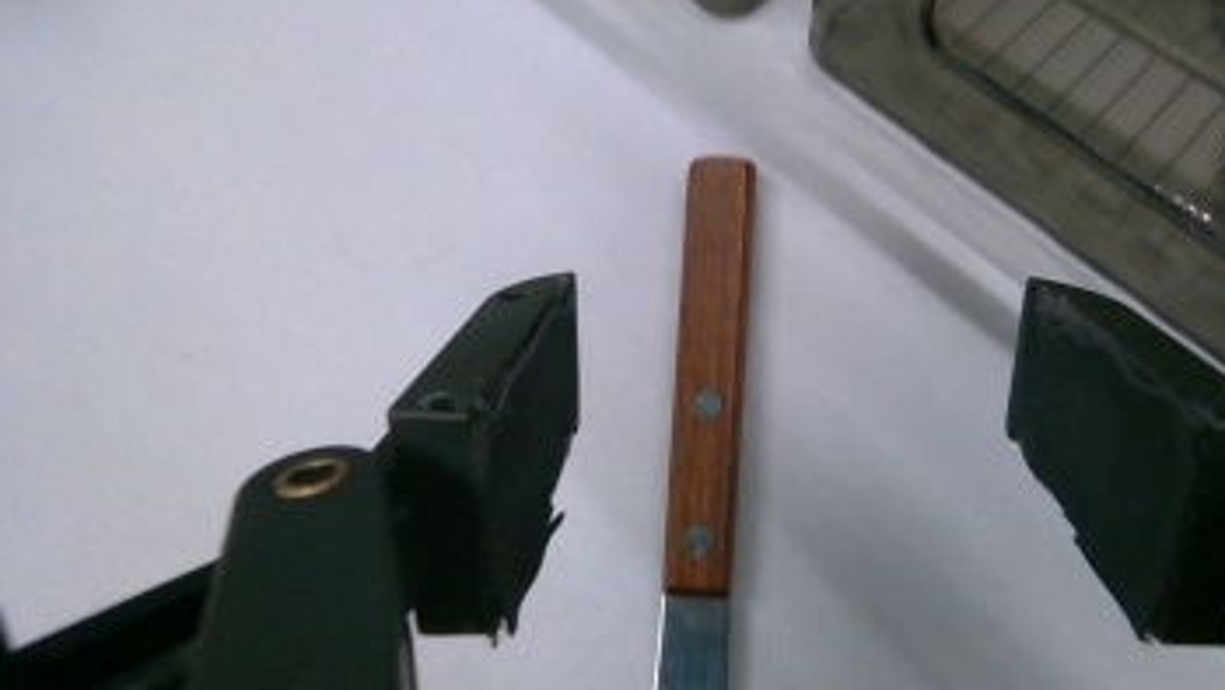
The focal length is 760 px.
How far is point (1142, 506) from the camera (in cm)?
7.4
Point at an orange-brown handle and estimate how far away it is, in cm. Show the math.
Location: (722, 176)
Edge pixels: (696, 595), (723, 158)
Apparent size = sqrt((723 - 696)^2 + (595 - 158)^2) = 438 px
Real size: about 9.7 cm
Depth = focal length * real size / apparent size = 760 * 9.7 / 438 = 16.8 cm
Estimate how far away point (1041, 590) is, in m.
0.147
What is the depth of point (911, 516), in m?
0.155
